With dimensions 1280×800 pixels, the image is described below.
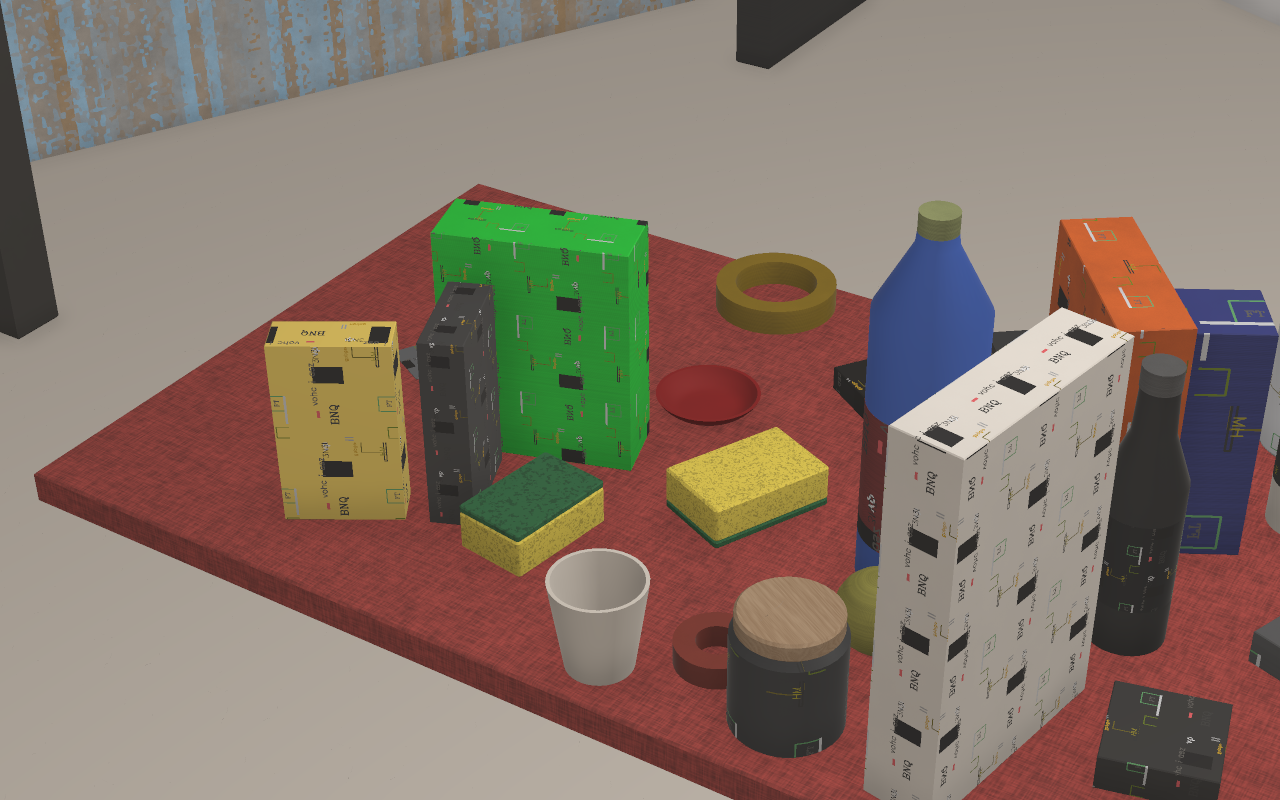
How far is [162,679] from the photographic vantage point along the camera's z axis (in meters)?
2.82

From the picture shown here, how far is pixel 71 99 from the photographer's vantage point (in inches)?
163.33

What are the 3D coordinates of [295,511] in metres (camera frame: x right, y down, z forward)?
(-0.275, 0.089, 1.652)

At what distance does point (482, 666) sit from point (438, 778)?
1190 millimetres

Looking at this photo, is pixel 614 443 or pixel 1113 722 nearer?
pixel 1113 722

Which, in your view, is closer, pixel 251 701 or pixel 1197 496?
pixel 1197 496

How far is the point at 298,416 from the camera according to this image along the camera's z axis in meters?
1.60

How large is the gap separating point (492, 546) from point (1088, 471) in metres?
0.48

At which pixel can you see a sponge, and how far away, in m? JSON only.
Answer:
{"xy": [746, 487], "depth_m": 1.625}

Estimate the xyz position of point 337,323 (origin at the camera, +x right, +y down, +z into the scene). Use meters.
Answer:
(-0.233, -0.059, 1.595)

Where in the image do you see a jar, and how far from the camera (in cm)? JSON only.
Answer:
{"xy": [788, 667], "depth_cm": 137.0}

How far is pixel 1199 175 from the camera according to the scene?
4072 mm

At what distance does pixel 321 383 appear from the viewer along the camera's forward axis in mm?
1586

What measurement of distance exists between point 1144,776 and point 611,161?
2894 mm

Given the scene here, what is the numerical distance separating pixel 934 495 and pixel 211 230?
2.88 m

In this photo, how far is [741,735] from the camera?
142.0 cm

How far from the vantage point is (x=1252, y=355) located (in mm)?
1509

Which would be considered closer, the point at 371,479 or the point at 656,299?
the point at 371,479

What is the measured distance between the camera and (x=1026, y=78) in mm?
4468
